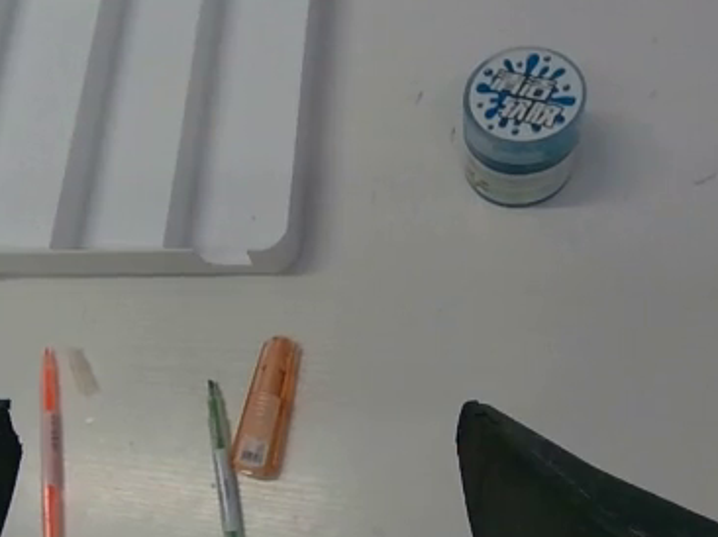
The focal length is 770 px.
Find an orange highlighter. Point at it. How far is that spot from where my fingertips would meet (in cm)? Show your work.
Where the fingertips would meet: at (233, 420), depth ≈ 14.9 cm
Orange highlighter: at (271, 396), depth ≈ 45.3 cm
Forward = object depth - fingertip depth = 45.3 - 14.9 = 30.4 cm
Right of the fingertips ≈ 1.0 cm
Down from the fingertips ≈ 2.5 cm
Straight-line distance = √(forward² + right² + down²) = √(30.4² + 1.0² + 2.5²) = 30.5 cm
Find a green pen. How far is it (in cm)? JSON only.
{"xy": [218, 426], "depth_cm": 46.6}
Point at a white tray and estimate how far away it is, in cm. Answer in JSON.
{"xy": [79, 106], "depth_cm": 54.4}
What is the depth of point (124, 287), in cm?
51.6
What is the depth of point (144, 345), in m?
0.50
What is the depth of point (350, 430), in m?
0.45
